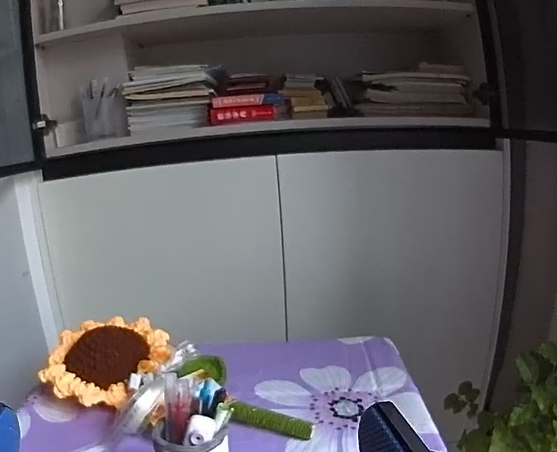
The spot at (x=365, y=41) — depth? 1172 mm.
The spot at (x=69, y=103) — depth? 941 mm.
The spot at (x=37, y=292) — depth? 878 mm.
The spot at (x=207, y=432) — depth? 366 mm.
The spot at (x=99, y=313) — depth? 956 mm.
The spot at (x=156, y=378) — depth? 555 mm.
